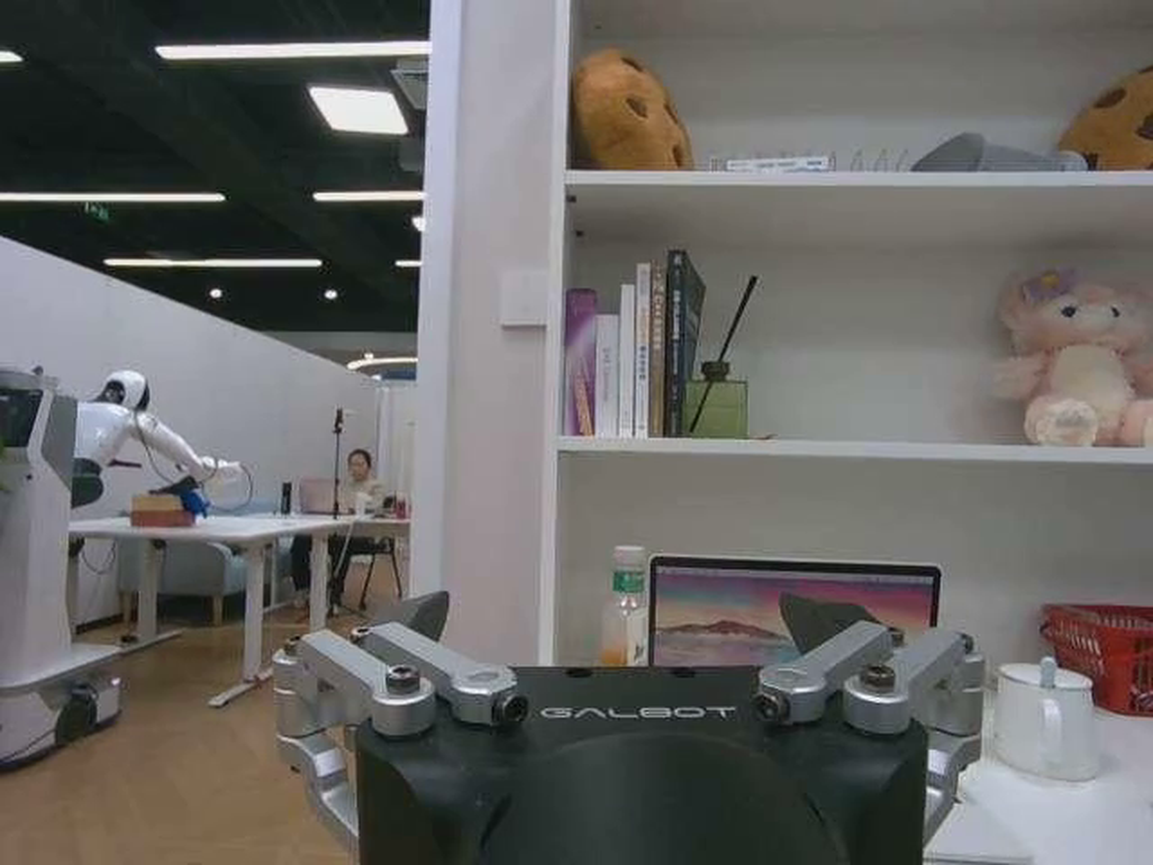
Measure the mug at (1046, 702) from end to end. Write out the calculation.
Physical span ~ 11.9 cm
Opposite edges: (1046, 658), (1046, 775)
Apparent span = 775 - 658 = 117 px
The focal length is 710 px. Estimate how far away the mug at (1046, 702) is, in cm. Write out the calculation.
Distance = focal length * physical span / apparent span = 710 * 11.9 / 117 = 72.2 cm
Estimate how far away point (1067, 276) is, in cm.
102.2
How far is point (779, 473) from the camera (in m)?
1.112
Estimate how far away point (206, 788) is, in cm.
224.3
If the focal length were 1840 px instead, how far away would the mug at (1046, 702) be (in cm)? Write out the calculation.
Distance = focal length * physical span / apparent span = 1840 * 11.9 / 117 = 187.1 cm
